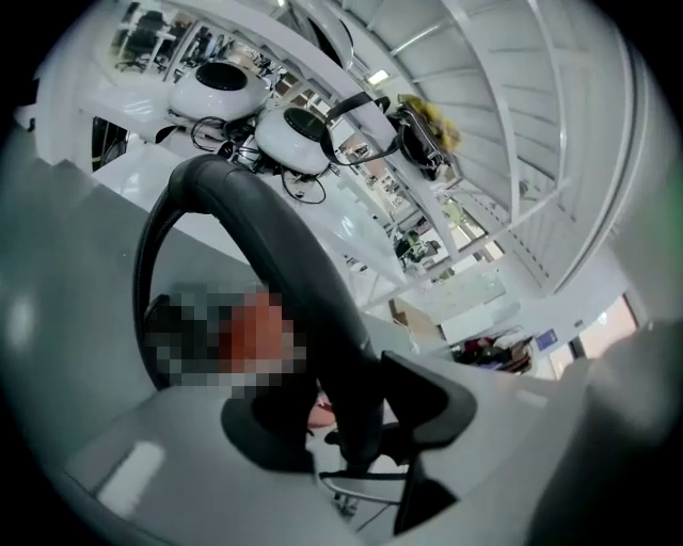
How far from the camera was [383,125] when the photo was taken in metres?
0.33

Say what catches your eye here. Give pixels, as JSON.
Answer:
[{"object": "black handle", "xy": [279, 257]}]

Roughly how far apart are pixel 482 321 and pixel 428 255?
2029mm

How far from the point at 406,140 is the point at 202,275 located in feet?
2.59

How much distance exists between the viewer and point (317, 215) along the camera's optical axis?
0.59 meters

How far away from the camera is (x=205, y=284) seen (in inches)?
18.32

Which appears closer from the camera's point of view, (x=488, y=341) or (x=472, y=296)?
(x=488, y=341)

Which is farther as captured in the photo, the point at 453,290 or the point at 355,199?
the point at 453,290

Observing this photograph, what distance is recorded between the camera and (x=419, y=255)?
387.2 cm

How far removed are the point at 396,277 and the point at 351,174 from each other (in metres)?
0.86

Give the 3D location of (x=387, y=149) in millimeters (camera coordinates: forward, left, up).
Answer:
(381, -121, 350)

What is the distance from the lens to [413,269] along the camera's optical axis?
162.51 inches

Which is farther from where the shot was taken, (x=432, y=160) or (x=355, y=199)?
(x=355, y=199)

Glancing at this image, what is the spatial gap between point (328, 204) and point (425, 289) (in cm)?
368.2

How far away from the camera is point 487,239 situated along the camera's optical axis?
0.74m

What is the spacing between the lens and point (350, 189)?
112.4 centimetres

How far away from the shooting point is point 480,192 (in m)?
0.83

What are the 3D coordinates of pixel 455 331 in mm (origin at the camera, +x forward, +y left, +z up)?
(2877, -2295, -1198)
